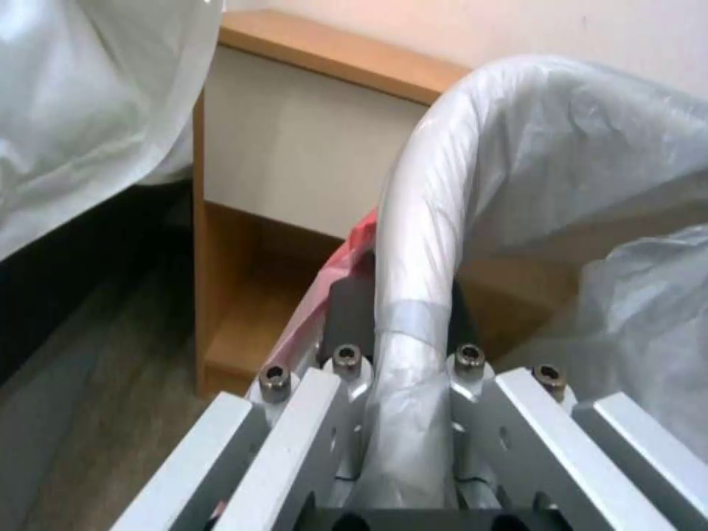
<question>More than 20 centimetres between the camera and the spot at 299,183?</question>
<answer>yep</answer>
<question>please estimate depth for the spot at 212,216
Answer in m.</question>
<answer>Around 0.52 metres.</answer>
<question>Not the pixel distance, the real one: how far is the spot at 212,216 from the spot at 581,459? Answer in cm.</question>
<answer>Close to 52 centimetres.</answer>
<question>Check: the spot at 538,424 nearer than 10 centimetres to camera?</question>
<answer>yep</answer>
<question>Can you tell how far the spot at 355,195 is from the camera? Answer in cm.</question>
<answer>Somewhere near 46 centimetres.</answer>
